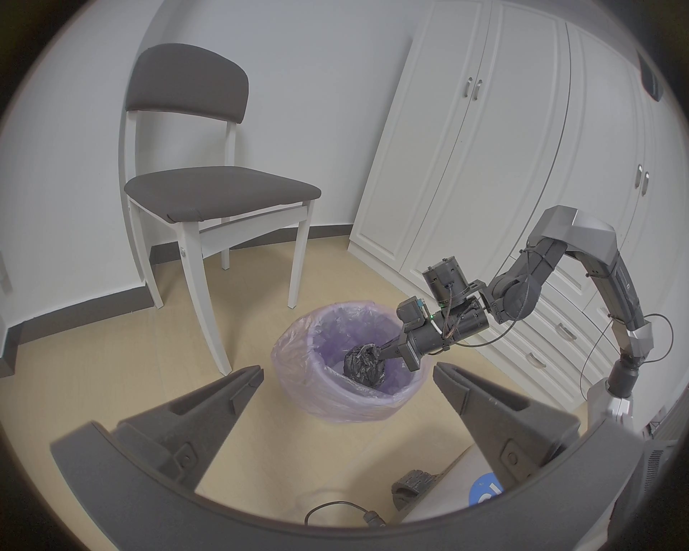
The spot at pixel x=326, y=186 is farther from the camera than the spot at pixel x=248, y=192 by 79.0 centimeters.
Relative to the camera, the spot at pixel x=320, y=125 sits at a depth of 78.7 centimeters.
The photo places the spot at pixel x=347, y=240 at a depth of 137.7 centimeters.
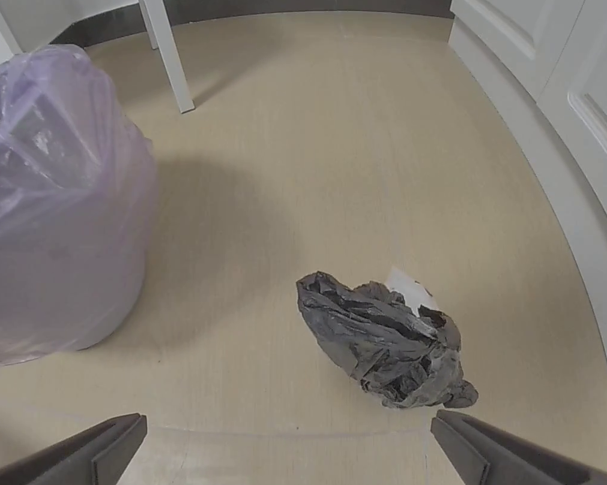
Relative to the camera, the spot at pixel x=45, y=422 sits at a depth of 24.3 centimeters.
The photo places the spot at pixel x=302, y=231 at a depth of 37.4 centimeters.
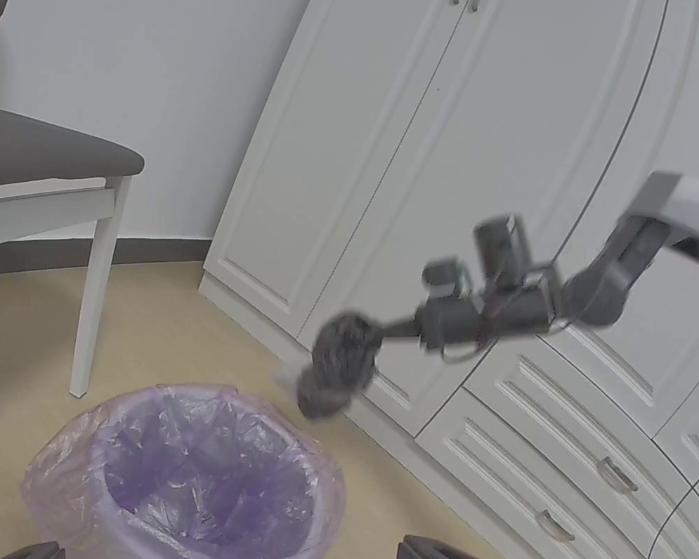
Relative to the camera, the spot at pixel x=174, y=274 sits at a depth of 114.9 centimeters.
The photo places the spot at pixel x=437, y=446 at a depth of 83.3 centimeters.
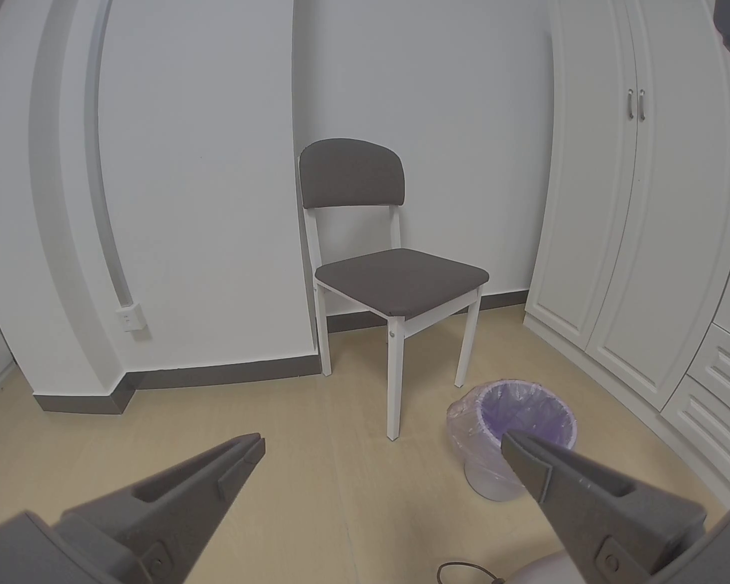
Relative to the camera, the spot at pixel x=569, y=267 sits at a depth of 90.9 centimeters.
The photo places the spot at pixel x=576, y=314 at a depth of 88.6 centimeters.
